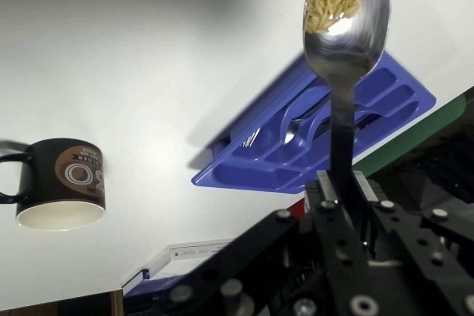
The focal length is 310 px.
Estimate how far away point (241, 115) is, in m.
0.455
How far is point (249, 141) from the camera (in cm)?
48.3
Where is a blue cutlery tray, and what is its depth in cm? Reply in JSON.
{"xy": [254, 178], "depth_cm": 59.1}
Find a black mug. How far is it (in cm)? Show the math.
Position in the image: (62, 173)
Opposite edges: (49, 139), (53, 231)
Size in the image = sqrt((53 - 49)**2 + (231 - 139)**2) = 92 px
Actual size ~ 11.7 cm
Distance = focal length * actual size / size in the image = 310 * 11.7 / 92 = 39.4 cm
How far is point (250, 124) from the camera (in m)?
0.412
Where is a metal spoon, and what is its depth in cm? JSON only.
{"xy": [342, 61], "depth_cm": 15.6}
